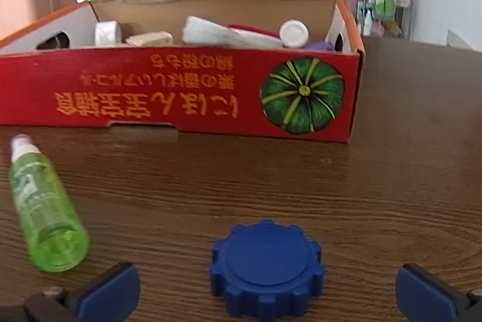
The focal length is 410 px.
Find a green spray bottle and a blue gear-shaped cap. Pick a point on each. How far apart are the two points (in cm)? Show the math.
Green spray bottle: pixel (46, 208), depth ≈ 18.8 cm
Blue gear-shaped cap: pixel (267, 277), depth ≈ 17.5 cm
Offset across the image ≈ 11.7 cm
Depth offset = 18.8 - 17.5 = 1.3 cm
Straight-line distance = √(offset across the image² + depth offset²) = √(11.7² + 1.3²) = 11.8 cm
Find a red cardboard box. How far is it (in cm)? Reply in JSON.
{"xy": [170, 98], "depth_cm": 29.7}
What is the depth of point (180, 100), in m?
0.297
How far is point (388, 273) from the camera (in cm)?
20.0
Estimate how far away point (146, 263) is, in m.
0.202
